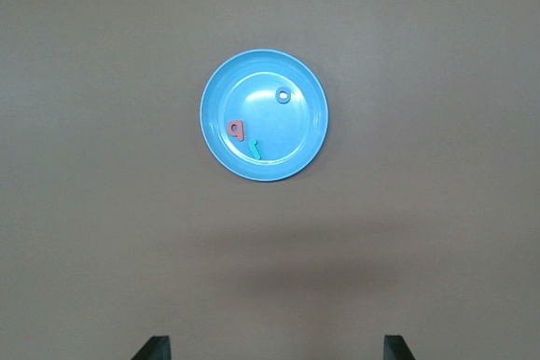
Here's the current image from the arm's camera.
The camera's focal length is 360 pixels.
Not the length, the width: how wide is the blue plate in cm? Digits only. 19.8
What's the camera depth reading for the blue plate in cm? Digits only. 57.0
